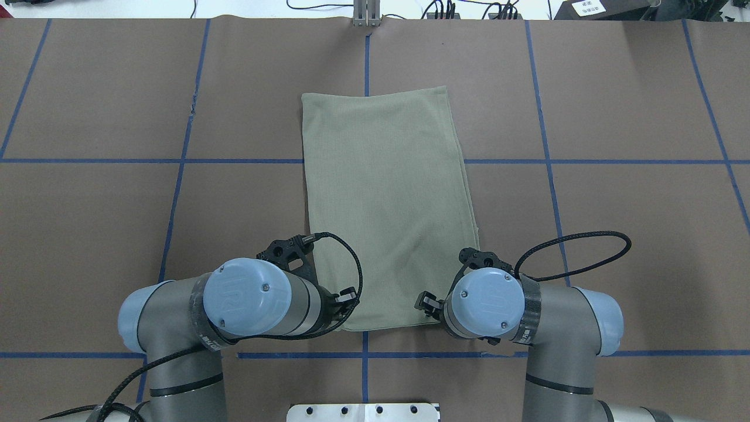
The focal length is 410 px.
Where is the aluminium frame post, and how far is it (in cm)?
(366, 13), 99.1 cm
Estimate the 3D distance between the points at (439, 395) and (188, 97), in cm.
83.5
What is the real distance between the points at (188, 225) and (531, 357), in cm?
68.5
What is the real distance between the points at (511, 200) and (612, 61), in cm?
46.6
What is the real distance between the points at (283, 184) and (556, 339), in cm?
61.4
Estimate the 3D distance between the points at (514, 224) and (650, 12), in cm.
80.5
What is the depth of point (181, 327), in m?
0.432
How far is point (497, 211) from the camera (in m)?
0.859
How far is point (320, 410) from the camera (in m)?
0.710
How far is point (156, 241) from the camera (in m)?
0.827
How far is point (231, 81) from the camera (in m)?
0.972
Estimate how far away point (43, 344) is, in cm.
75.8
